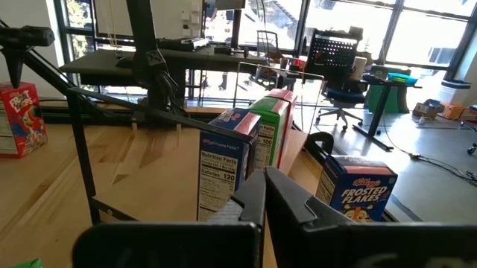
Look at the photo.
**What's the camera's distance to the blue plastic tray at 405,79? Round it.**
Depth: 100 inches.

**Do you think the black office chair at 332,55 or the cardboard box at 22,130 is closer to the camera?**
The cardboard box, by the look of it.

